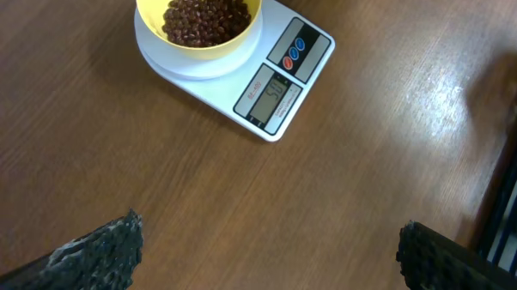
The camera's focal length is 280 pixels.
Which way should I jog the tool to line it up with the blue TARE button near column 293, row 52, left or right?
Right!
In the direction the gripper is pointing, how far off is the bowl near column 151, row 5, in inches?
Looks like 9.3 in.
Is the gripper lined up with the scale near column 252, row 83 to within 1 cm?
no
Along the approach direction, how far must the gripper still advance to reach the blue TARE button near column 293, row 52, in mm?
That'd be 271 mm.
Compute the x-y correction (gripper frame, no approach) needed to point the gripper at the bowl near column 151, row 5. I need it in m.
It's 0.124 m left and 0.068 m up.
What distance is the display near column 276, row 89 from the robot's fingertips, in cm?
Approximately 24.2 cm.
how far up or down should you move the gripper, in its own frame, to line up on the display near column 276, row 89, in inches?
Go 0.8 in down.
